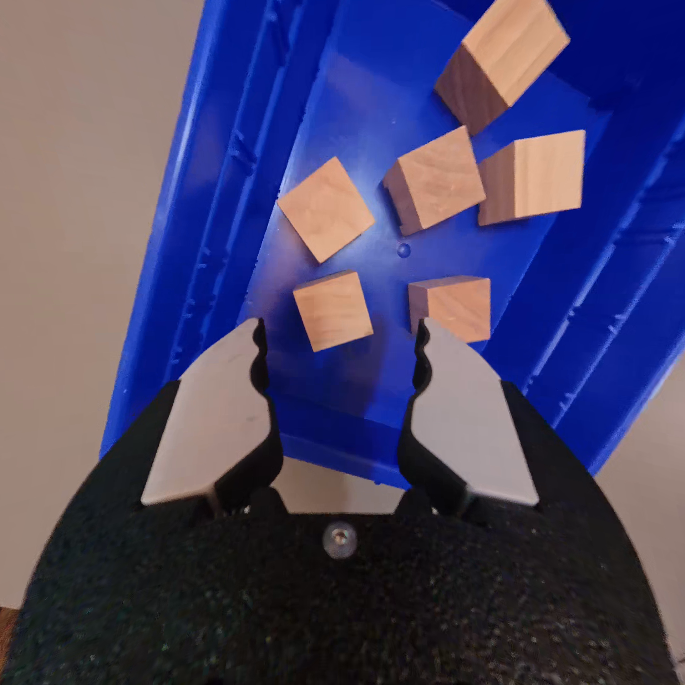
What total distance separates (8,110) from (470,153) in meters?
0.260

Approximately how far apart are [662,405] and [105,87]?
1.579 ft

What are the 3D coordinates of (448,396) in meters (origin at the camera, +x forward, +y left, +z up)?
(0.083, -0.031, -0.015)

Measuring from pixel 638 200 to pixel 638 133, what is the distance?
0.156ft

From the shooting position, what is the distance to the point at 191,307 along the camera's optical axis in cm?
12.9

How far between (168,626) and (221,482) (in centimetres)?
2.4

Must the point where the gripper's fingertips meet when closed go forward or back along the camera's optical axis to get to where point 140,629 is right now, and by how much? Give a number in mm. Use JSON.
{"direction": "back", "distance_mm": 103}

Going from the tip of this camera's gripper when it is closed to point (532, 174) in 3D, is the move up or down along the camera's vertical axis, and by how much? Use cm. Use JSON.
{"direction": "up", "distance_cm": 8.1}

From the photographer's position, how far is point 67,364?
204mm

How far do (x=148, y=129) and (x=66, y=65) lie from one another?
0.048m

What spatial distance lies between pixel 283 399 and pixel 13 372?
189 mm

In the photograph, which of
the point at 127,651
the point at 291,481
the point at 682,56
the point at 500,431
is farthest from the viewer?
the point at 291,481

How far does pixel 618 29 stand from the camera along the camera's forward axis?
14.5 cm

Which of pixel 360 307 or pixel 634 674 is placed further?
pixel 360 307

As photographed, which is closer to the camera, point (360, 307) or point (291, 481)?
point (360, 307)

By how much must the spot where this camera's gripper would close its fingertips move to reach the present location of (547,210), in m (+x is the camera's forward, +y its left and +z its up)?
(0.020, -0.117, 0.064)

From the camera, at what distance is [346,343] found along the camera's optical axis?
0.711 feet

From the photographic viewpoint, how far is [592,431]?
0.143 m

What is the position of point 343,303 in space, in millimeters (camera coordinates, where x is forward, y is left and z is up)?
(168, -1, 23)

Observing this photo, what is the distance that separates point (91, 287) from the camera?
19.2cm

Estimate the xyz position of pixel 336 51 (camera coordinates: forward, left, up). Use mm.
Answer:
(167, 3, 170)

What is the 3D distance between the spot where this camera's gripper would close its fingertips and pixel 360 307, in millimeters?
31

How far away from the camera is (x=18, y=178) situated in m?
0.172

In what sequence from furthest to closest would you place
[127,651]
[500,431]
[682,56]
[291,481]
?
[291,481] > [682,56] > [500,431] > [127,651]

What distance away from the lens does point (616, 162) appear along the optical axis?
0.174 meters

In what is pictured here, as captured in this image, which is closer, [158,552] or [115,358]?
[158,552]

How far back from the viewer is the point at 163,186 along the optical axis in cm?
9.1
